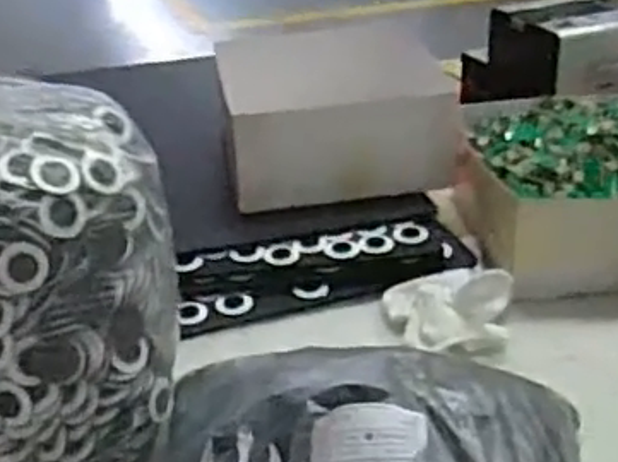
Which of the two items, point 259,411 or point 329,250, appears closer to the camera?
point 259,411

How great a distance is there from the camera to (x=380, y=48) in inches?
40.81

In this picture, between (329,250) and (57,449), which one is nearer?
(57,449)

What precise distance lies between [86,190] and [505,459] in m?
0.271

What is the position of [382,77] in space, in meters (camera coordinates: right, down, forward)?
(0.076, -0.159, 1.009)

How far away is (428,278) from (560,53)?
0.307 m

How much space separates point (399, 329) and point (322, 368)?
0.210m

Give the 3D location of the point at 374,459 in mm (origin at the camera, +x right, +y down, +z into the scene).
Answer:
(31, 108, 463)

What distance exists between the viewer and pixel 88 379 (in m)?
0.555

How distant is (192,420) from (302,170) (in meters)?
0.296

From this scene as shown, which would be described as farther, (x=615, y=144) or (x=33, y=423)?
(x=615, y=144)

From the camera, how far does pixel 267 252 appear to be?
31.73 inches

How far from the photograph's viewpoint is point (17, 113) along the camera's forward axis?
0.570 meters

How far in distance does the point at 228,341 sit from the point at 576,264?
0.934 feet

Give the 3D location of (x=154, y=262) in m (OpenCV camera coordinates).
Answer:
(-0.092, 0.019, 0.581)

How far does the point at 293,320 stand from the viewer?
0.780 meters

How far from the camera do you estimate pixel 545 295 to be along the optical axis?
2.596 ft

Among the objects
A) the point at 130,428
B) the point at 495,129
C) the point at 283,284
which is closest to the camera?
the point at 130,428

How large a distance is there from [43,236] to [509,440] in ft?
0.908

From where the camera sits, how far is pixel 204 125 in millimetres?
1049

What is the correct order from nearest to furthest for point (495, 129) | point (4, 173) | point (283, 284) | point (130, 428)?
point (4, 173) → point (130, 428) → point (283, 284) → point (495, 129)

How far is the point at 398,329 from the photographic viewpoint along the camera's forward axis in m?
0.748

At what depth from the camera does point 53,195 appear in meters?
0.525
